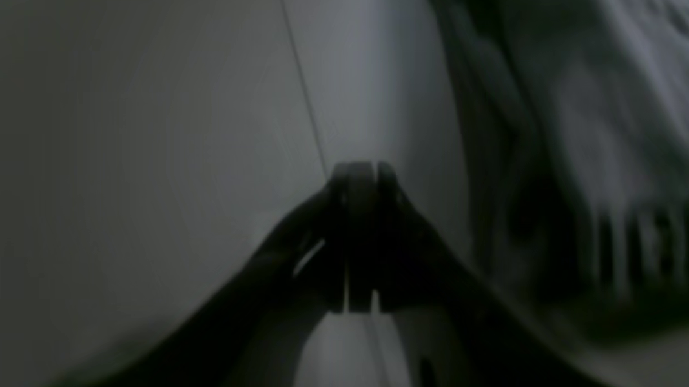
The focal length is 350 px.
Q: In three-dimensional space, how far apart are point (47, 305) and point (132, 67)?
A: ~10.9 cm
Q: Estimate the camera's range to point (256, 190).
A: ~16.3 cm
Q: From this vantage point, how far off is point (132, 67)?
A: ~17.0 cm
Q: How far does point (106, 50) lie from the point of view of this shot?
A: ~17.0 cm
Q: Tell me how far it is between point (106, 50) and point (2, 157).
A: ~6.4 cm
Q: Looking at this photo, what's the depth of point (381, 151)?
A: ~17.4 cm
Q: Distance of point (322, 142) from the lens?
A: ~17.2 cm
